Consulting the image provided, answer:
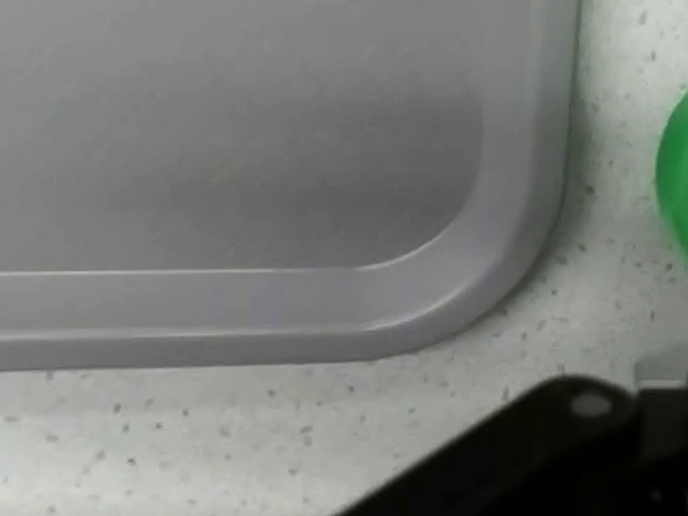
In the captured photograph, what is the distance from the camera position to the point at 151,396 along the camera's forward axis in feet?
1.02

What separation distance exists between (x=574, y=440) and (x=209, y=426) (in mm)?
217

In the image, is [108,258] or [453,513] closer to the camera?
[453,513]

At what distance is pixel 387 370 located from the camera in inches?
12.07

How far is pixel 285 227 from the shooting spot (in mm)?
283

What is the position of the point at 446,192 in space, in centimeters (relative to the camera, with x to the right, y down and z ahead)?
(2.7, -1.7, 27.6)

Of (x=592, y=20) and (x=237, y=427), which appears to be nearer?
(x=592, y=20)

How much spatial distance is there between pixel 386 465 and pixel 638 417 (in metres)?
0.21

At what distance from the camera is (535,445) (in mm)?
111

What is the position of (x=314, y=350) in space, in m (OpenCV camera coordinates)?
(-0.007, 0.025, 0.291)

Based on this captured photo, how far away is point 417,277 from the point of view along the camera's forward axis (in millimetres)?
285

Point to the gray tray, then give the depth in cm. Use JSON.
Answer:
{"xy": [59, 30], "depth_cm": 26.1}

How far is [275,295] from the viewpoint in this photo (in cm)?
28.9

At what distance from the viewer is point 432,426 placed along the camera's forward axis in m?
0.32

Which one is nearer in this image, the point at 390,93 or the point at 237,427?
the point at 390,93

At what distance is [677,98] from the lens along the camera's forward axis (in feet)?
0.87

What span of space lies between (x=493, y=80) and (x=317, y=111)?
4.5 cm
